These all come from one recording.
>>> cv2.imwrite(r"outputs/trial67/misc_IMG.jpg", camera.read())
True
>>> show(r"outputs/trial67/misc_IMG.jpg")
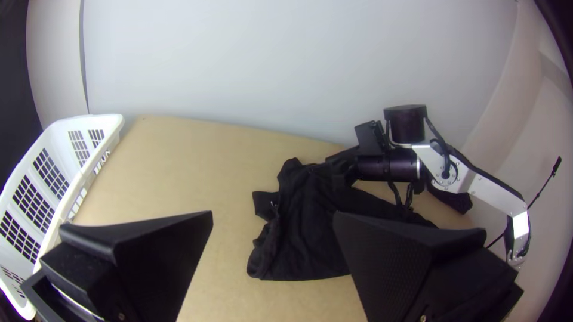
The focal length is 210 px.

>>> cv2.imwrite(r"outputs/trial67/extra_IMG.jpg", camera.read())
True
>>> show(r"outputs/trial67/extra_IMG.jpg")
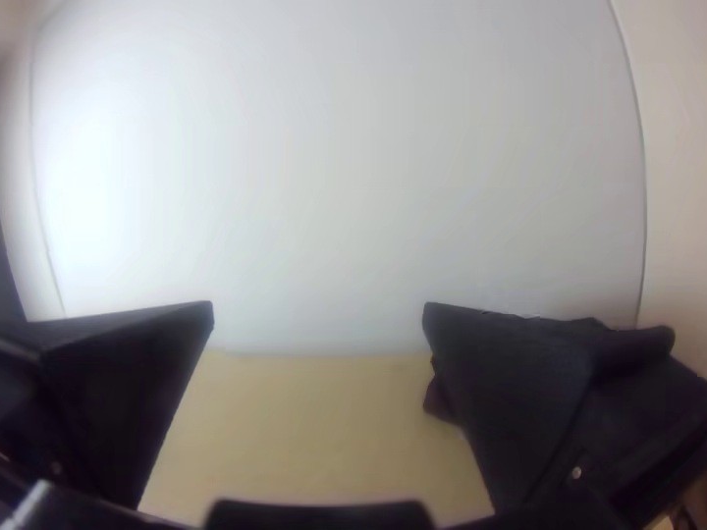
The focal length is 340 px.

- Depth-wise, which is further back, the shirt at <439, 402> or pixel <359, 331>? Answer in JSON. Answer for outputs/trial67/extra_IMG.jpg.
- {"estimate": "pixel <359, 331>"}
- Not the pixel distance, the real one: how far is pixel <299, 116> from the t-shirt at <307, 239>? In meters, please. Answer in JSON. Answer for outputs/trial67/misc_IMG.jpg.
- {"estimate_m": 0.444}
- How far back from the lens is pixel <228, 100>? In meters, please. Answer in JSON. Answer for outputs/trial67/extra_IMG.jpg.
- {"estimate_m": 0.629}
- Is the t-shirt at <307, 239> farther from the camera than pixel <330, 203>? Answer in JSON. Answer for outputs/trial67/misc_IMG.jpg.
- {"estimate": false}
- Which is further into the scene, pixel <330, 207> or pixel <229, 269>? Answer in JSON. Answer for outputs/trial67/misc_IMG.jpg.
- {"estimate": "pixel <330, 207>"}
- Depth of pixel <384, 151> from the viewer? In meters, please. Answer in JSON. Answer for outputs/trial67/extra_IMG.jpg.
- {"estimate_m": 0.607}
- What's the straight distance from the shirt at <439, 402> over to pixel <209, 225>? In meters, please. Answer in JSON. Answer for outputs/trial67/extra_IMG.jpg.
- {"estimate_m": 0.603}
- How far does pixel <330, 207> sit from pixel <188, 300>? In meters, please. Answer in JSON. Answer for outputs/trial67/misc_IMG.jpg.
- {"estimate_m": 0.317}
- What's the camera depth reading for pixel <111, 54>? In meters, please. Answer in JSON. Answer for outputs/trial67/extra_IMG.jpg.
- {"estimate_m": 0.647}
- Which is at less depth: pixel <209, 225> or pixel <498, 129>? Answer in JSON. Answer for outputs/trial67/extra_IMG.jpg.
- {"estimate": "pixel <498, 129>"}
